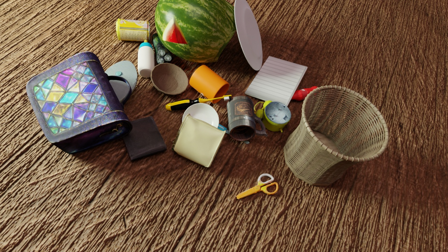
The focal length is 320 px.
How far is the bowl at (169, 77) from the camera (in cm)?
98.2
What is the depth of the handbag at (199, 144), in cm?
85.9
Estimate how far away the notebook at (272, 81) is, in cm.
107.3
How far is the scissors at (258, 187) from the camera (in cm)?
85.5
